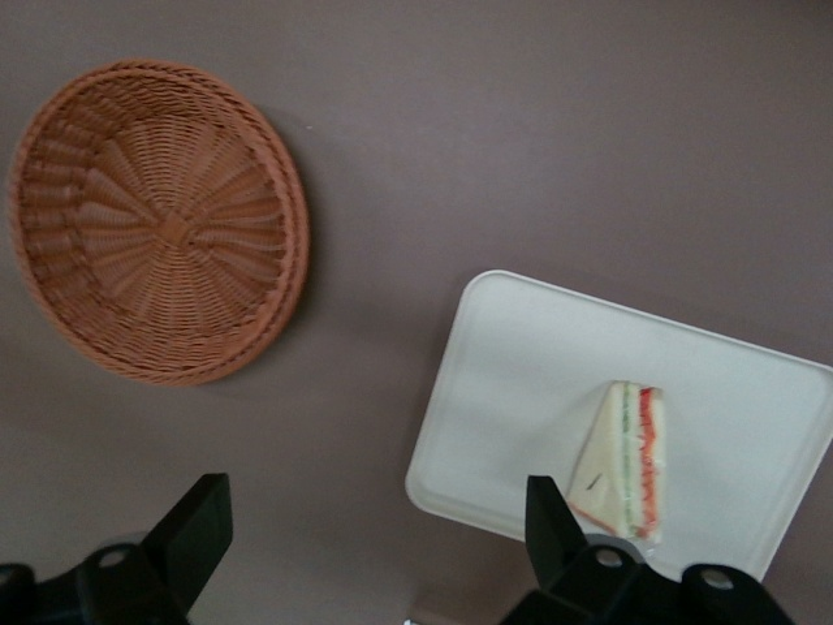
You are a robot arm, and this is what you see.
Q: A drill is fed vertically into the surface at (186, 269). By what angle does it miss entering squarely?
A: 1 deg
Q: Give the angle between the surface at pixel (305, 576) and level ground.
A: 0 deg
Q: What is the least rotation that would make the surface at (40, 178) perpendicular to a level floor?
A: 31 deg
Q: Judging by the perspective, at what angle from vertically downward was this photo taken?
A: 11 deg
